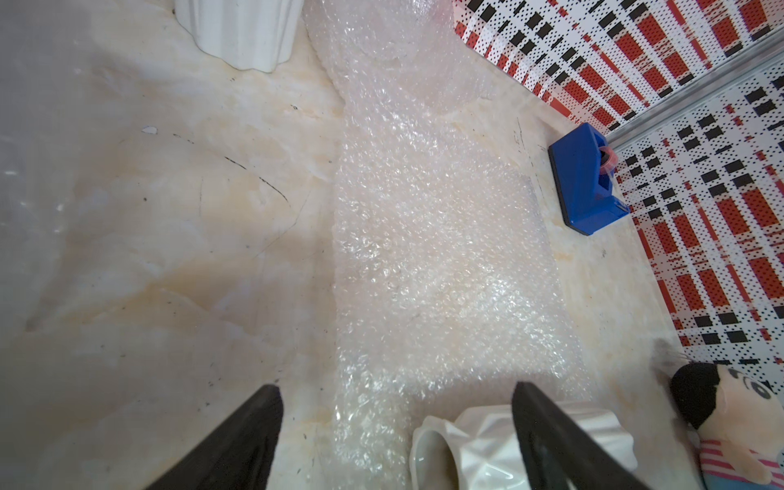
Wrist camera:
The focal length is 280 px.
Cutting the print down the middle and keeping only the right piece, would you still have most of the blue dispenser?
Answer:
Yes.
Which piece, right or left, would the short white ribbed vase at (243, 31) land in if the picture were sliced top to bottom at a point between the short white ribbed vase and the blue dispenser?
Answer:
Left.
Tearing strips off a print of this image starting at its top, which of the blue dispenser or the short white ribbed vase is torn away first?
Answer:
The short white ribbed vase.
Suppose the image were accidentally flipped top-to-bottom. On which side of centre would the short white ribbed vase then be, right or left?
Answer:
Left.
